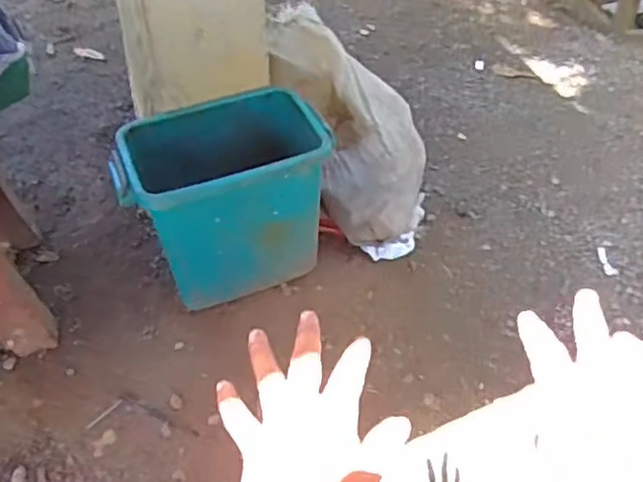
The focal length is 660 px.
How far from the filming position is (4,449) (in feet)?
4.491

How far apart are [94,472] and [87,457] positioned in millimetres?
38

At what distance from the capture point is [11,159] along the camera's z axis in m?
2.183

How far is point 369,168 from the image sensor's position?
1.676 meters

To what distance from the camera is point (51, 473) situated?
4.431 ft

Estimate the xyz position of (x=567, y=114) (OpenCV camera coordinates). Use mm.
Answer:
(881, -455, 2361)

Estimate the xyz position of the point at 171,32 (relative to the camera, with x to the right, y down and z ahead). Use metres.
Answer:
(-0.317, -0.441, 1.409)

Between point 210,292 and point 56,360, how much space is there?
406 mm

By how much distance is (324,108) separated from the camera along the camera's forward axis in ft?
5.794

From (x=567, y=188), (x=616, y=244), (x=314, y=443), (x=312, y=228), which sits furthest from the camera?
(x=567, y=188)

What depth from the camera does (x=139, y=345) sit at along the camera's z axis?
163.6 centimetres

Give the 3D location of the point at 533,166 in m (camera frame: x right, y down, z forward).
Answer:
(0.692, -0.243, 2.150)

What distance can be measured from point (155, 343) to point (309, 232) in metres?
0.468

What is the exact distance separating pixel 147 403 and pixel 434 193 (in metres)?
1.044

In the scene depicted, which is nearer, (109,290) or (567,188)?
(109,290)

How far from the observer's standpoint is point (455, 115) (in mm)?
2331

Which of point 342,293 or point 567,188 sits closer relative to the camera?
point 342,293

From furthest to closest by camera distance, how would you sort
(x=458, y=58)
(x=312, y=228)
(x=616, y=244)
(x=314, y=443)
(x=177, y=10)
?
1. (x=458, y=58)
2. (x=616, y=244)
3. (x=312, y=228)
4. (x=177, y=10)
5. (x=314, y=443)

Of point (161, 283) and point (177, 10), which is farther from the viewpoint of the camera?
point (161, 283)

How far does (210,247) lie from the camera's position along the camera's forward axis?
1.493 meters

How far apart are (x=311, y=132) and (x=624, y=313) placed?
0.930m

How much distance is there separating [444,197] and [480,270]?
32.4cm

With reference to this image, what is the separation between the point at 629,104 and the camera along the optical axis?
2.421m
